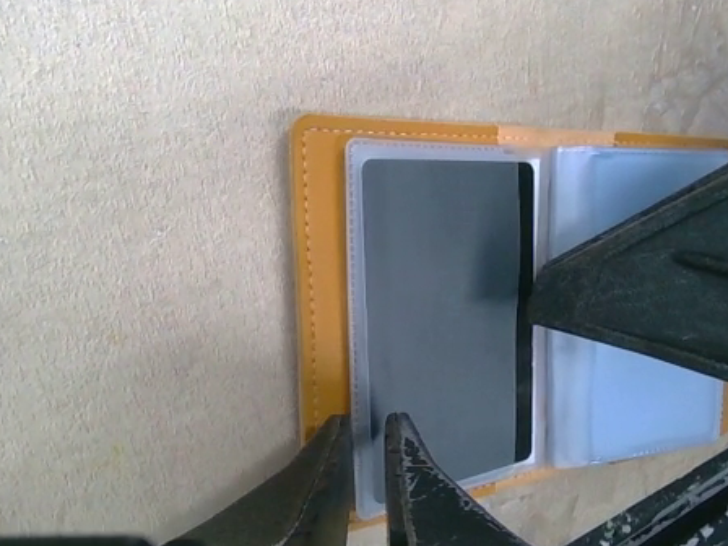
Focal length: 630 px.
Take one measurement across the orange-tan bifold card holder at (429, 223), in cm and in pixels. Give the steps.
Real size: about 10.1 cm
Opposite edges: (503, 483), (514, 127)
Size in pixels = sqrt((514 - 503)^2 + (483 - 127)^2) = 356 px
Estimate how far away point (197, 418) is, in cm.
14.5
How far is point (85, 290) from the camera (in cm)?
13.1
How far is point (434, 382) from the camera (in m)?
0.165
